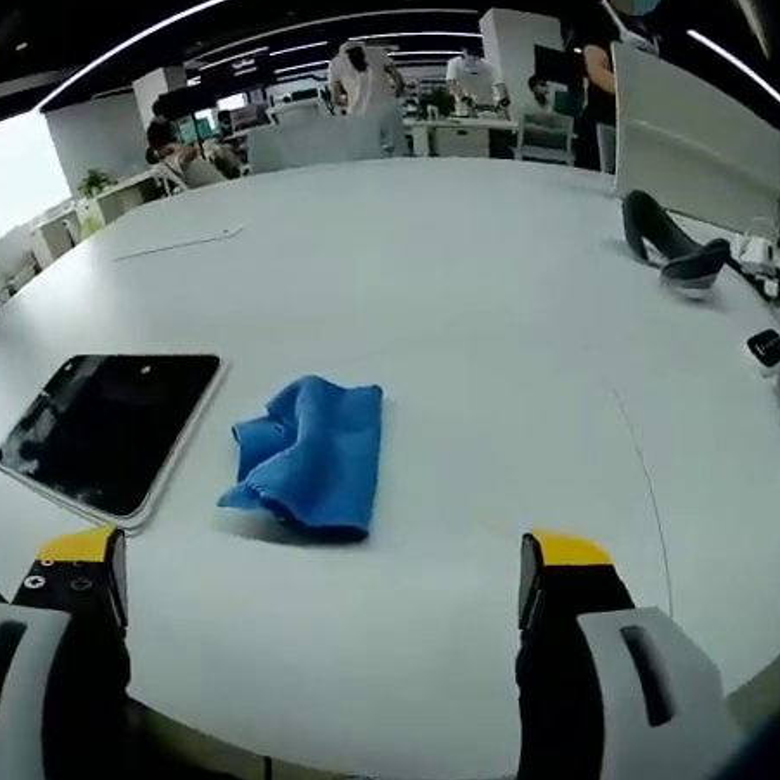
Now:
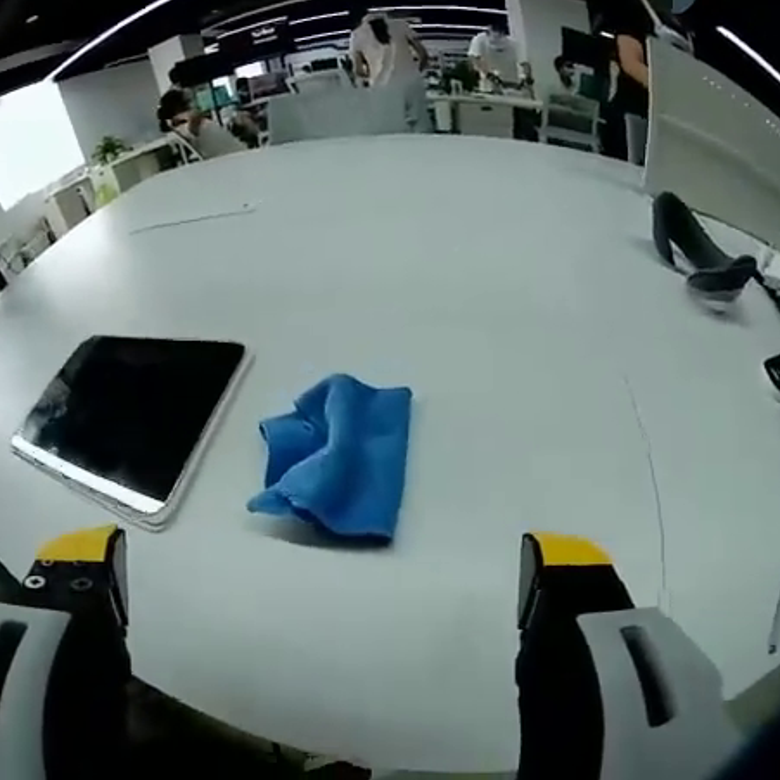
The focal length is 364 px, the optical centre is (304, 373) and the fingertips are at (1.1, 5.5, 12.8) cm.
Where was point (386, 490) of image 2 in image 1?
[358, 484]
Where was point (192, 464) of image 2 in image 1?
[167, 470]
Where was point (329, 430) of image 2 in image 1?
[298, 427]
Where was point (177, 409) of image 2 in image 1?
[153, 419]
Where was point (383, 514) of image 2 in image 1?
[355, 506]
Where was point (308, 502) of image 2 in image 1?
[277, 492]
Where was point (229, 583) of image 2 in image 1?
[201, 584]
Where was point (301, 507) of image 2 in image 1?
[270, 497]
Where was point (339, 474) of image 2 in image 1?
[309, 467]
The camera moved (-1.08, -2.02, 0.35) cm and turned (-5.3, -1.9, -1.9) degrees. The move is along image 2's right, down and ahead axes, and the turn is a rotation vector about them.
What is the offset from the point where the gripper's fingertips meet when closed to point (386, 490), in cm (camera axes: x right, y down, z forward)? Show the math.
In image 1: (358, 484)
Lens distortion: small
Without the rotation = (358, 484) rotated by (5.3, 1.9, 1.9) degrees = (366, 450)
Disparity in y = 450 − 490 = -40 px
Pixels from centre = 450 − 373 = 77 px
Depth = (focal length × move down − pixels from centre × move ahead) / disparity = (364 × (-2.02) − 77 × 0.35) / (-40) = (-735.28 − 26.95) / (-40) = -762.23 / (-40) = 19.1 cm
Right of the camera ≈ 4.5 cm
Down from the camera ≈ 6.5 cm
Offset = (right, down, depth) − fingertips = (4.5, 6.5, 19.1) − (1.1, 5.5, 12.8) = (3.4, 1.0, 6.3) cm
Would closing now pinch that exact spot? no
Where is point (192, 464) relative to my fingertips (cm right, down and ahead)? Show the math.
In image 1: (167, 470)
Lens distortion: small
Without the rotation = (167, 470) rotated by (5.3, 1.9, 1.9) degrees = (181, 430)
Disparity in y = 430 − 464 = -34 px
Pixels from centre = 430 − 373 = 57 px
Depth = (focal length × move down − pixels from centre × move ahead) / disparity = (364 × (-2.02) − 57 × 0.35) / (-34) = (-735.28 − 19.95) / (-34) = -755.23 / (-34) = 22.2 cm
Right of the camera ≈ -7.2 cm
Down from the camera ≈ 5.9 cm
Offset = (right, down, depth) − fingertips = (-7.2, 5.9, 22.2) − (1.1, 5.5, 12.8) = (-8.3, 0.4, 9.4) cm
Would closing now pinch that exact spot? no
